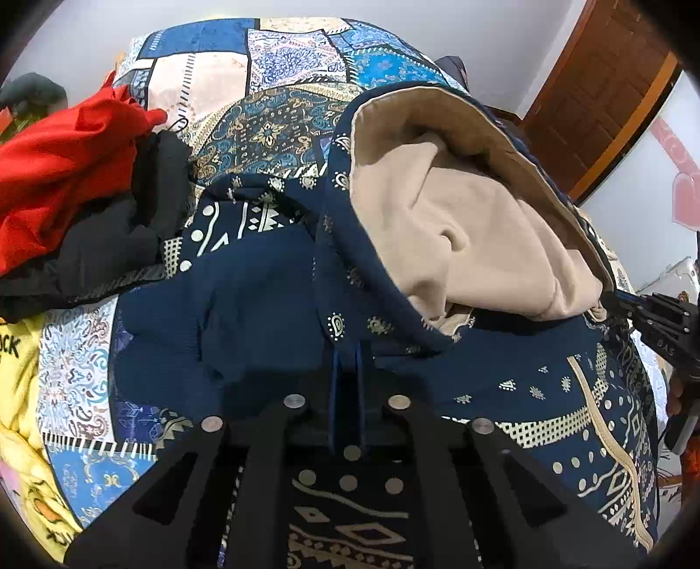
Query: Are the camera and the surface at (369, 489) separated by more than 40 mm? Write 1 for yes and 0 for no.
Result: 1
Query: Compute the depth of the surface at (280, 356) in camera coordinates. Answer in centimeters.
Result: 12.1 cm
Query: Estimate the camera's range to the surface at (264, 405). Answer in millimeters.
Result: 105 mm
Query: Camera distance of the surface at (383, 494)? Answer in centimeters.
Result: 8.6 cm
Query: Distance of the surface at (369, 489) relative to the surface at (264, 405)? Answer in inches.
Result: 2.3 in
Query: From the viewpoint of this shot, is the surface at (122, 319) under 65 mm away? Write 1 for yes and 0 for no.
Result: 0
